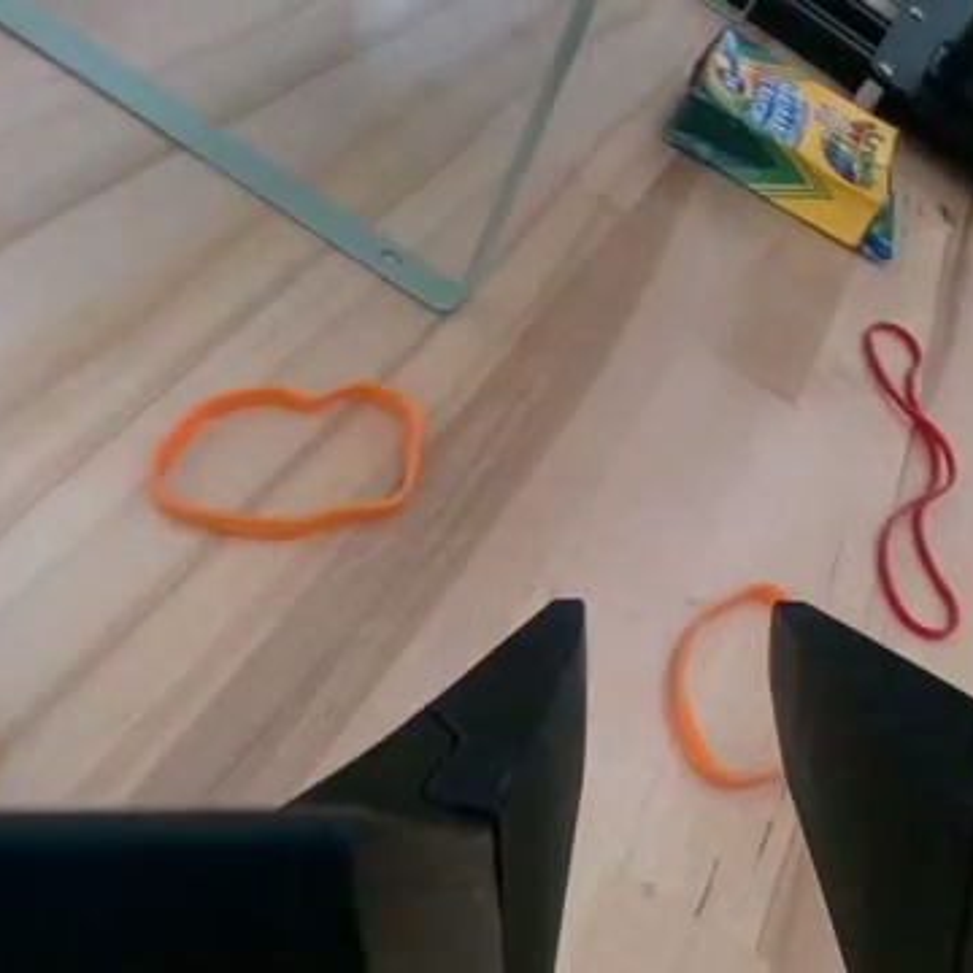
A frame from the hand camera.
Q: Is the Crayola crayon box at pixel (763, 122) closer to the image's right edge than to its left edge?
A: yes
Q: Would shoving the Crayola crayon box at pixel (763, 122) leftward bring it closer to the middle of the picture?
A: yes
